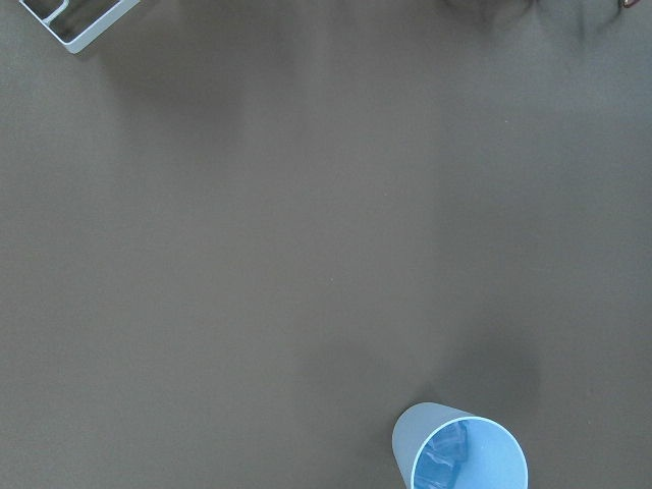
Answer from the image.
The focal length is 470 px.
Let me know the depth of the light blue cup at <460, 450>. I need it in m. Roughly 0.358 m.
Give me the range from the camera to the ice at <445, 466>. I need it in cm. Roughly 35.9 cm.
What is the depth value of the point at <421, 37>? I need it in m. Roughly 0.401 m.
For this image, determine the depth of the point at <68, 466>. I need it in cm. Roughly 33.9 cm.
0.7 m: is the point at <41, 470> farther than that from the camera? No.
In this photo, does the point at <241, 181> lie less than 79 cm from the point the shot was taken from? Yes.
